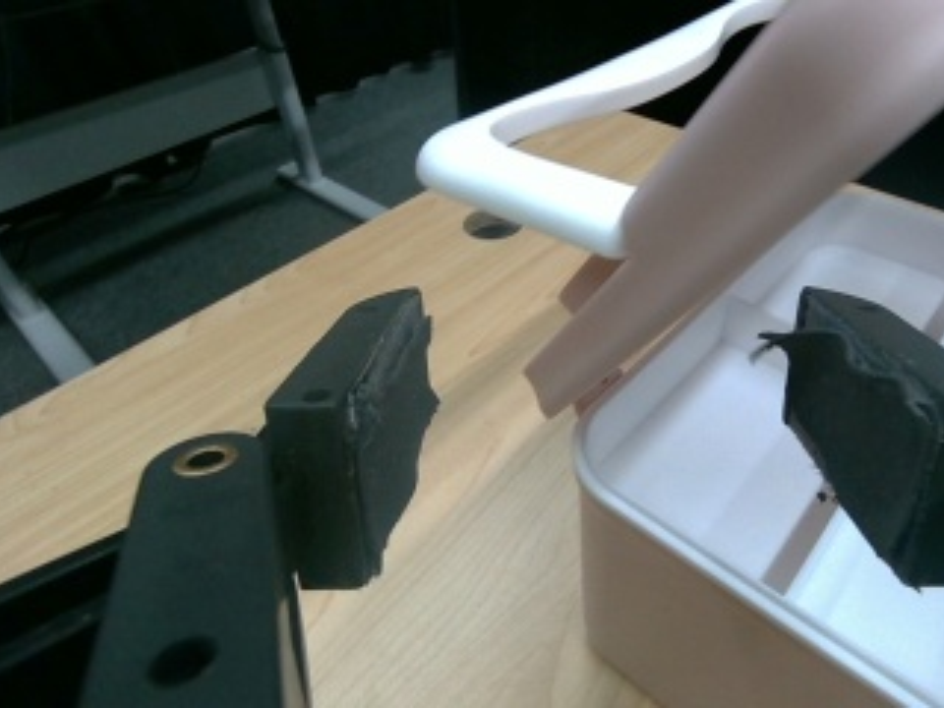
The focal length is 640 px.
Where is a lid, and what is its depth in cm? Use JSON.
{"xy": [851, 69], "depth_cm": 9.3}
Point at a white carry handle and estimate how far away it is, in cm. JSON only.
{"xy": [538, 193], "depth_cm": 14.5}
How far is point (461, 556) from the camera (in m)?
0.313
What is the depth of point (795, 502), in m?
0.209
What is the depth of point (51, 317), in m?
1.390
